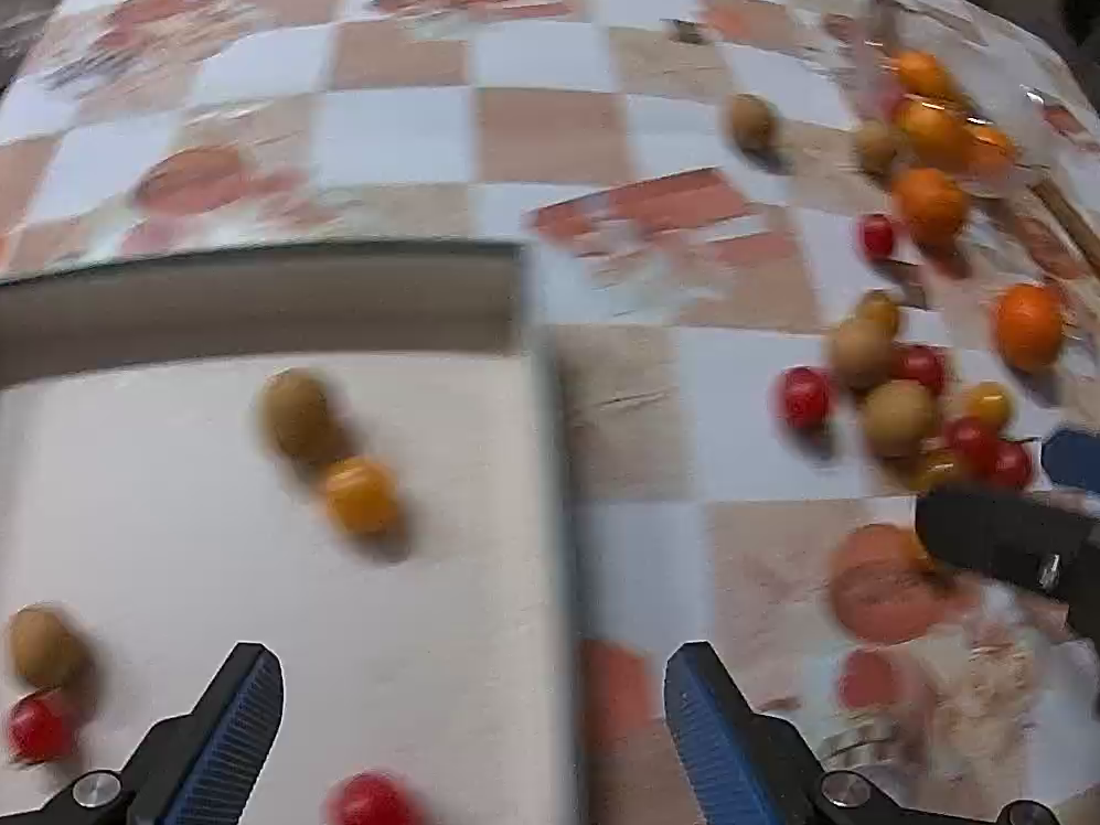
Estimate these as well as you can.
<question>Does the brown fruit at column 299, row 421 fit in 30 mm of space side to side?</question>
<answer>yep</answer>
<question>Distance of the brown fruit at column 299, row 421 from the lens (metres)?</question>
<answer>0.180</answer>
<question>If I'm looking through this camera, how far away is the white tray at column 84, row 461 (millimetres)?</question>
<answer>195</answer>
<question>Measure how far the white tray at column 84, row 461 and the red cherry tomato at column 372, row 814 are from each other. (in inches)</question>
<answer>5.6</answer>
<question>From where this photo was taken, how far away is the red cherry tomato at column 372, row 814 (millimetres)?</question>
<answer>147</answer>
